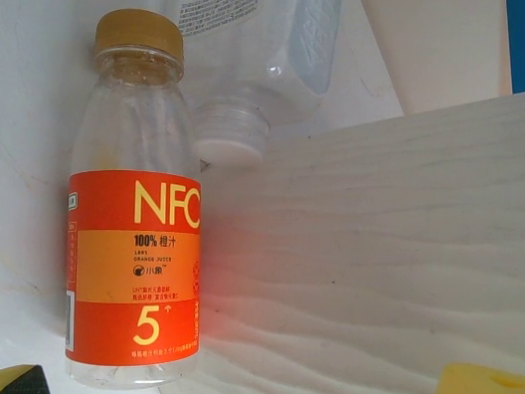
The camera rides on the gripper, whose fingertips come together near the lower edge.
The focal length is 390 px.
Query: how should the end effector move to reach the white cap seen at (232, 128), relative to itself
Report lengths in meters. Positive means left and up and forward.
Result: (+0.004, +0.037, +0.130)
